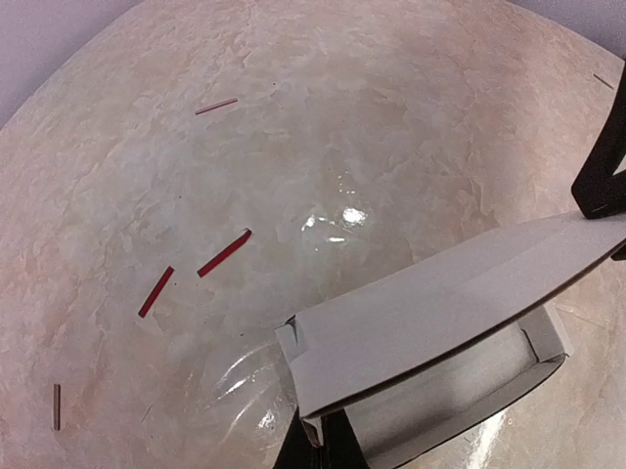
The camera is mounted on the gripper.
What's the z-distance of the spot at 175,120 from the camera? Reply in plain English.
From the viewpoint of this photo, the spot at 175,120 is 0.253 meters away.

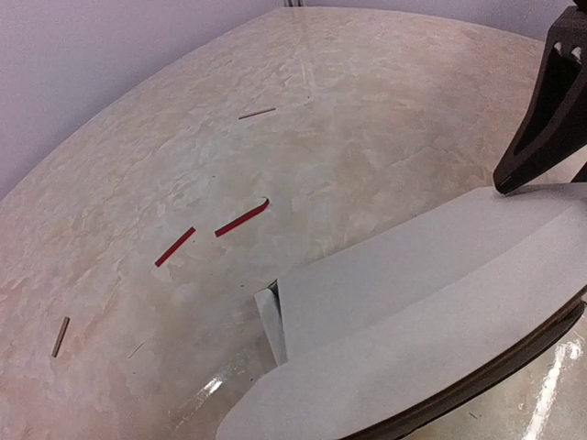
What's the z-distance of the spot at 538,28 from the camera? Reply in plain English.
From the viewpoint of this photo, the spot at 538,28 is 0.350 meters away.

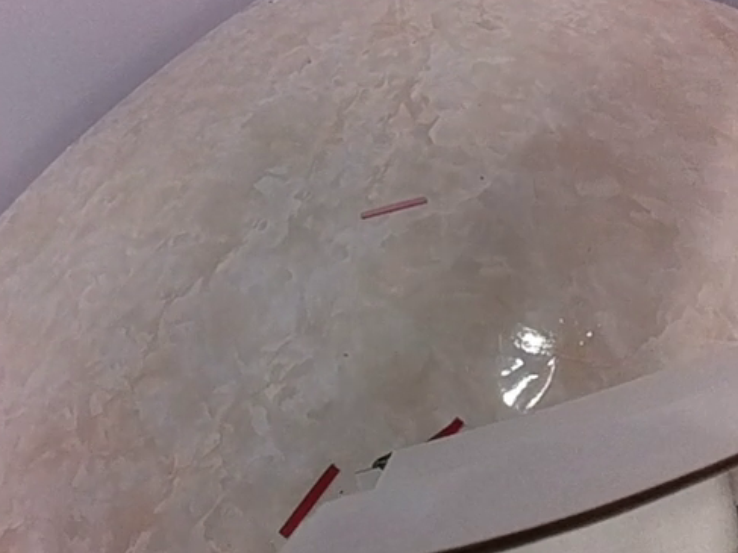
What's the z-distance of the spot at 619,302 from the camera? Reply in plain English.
From the viewpoint of this photo, the spot at 619,302 is 0.227 meters away.

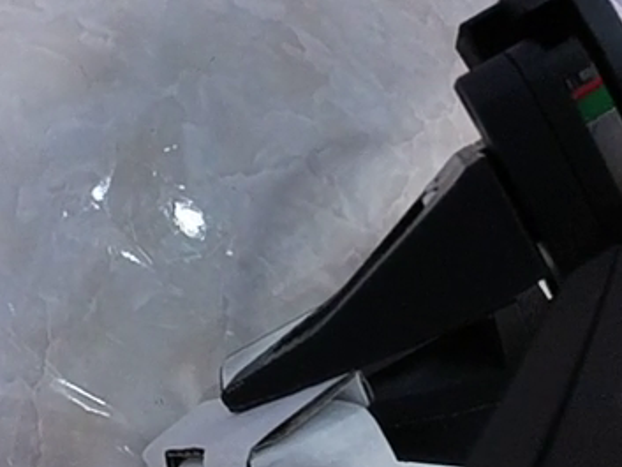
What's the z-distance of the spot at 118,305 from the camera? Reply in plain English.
From the viewpoint of this photo, the spot at 118,305 is 0.190 meters away.

